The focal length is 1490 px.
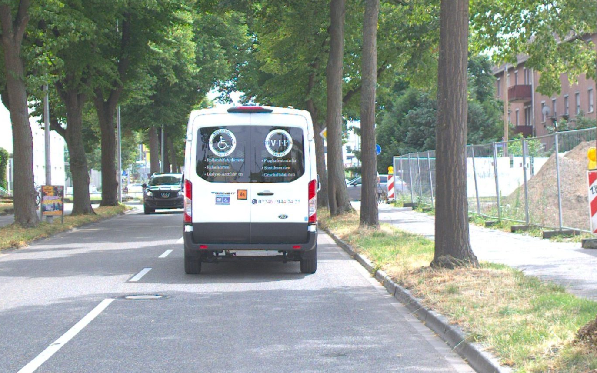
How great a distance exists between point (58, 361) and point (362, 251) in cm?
1624

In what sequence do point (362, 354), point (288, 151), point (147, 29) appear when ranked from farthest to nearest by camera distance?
point (147, 29) > point (288, 151) > point (362, 354)

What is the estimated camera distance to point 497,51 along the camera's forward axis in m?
21.4

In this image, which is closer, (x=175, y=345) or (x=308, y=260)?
(x=175, y=345)

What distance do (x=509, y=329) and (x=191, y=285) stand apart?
8.46 m

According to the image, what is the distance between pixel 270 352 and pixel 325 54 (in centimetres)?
4167

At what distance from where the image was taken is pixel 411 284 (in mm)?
18661

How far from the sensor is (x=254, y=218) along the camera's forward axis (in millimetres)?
20920

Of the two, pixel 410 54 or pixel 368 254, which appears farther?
pixel 410 54

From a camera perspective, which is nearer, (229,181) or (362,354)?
(362,354)

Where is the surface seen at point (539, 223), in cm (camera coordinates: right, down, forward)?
(520, 80, 3222)

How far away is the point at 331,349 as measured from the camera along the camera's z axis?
1308 centimetres

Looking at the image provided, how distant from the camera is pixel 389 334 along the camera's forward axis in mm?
14303

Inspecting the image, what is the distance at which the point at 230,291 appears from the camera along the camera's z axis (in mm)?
19395

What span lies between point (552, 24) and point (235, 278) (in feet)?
19.3

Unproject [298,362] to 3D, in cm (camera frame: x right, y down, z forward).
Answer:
(0, 145, 1237)

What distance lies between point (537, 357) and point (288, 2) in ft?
125

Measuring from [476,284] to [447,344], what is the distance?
414 centimetres

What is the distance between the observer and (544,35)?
70.5 feet

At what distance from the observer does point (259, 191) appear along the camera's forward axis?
2112cm

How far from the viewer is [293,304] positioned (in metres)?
17.5

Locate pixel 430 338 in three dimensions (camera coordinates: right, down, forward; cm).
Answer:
(123, 141, 1389)

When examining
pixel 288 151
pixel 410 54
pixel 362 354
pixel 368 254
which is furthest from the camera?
pixel 410 54
